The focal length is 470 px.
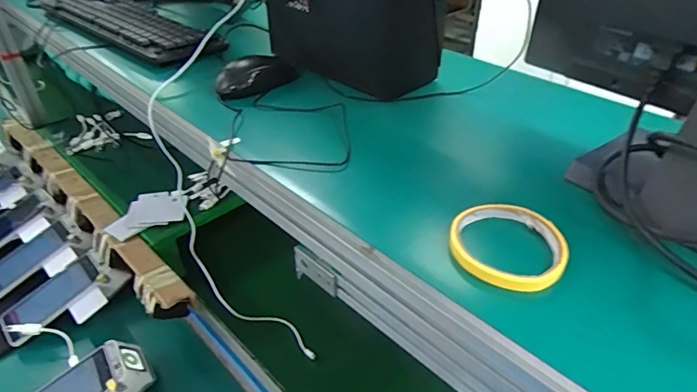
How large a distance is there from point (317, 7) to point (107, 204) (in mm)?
707

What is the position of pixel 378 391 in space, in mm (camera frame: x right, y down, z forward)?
(46, 302, 720)

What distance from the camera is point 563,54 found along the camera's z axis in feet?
1.544

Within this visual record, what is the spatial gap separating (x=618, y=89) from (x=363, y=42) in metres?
0.302

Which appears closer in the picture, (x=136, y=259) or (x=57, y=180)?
(x=136, y=259)

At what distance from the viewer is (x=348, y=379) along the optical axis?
74.7cm

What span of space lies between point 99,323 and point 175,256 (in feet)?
0.574

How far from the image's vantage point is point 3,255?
39.30 inches

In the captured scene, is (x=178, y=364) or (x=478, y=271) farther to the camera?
(x=178, y=364)

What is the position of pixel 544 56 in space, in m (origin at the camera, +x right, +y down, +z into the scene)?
(0.202, -0.145, 0.483)

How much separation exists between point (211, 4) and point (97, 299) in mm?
673

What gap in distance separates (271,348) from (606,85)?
0.623 m

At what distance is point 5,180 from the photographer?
1167mm

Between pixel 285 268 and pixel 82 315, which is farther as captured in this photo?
pixel 285 268

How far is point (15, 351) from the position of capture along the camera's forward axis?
794 millimetres

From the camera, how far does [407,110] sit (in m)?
0.594

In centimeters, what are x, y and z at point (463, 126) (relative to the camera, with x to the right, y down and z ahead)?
(14.5, -8.8, 59.0)

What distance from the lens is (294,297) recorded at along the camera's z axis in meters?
0.920

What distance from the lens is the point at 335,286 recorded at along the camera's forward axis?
646 millimetres

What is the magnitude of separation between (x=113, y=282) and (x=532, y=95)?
76.8 cm

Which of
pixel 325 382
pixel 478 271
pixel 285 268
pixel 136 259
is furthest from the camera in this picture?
pixel 285 268

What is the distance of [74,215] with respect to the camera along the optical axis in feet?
3.167

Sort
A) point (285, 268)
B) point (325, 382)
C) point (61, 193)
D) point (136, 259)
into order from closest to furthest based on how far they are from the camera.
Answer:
point (325, 382) < point (136, 259) < point (285, 268) < point (61, 193)
